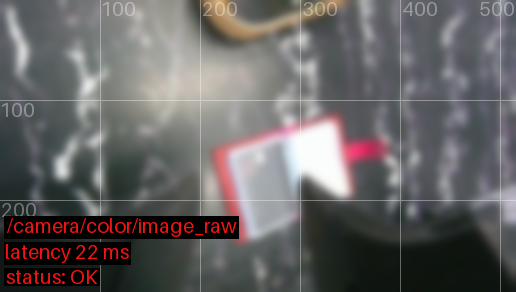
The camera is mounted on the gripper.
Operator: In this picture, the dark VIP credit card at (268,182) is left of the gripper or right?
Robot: right
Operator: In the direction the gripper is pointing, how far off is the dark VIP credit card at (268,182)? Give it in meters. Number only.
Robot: 0.067
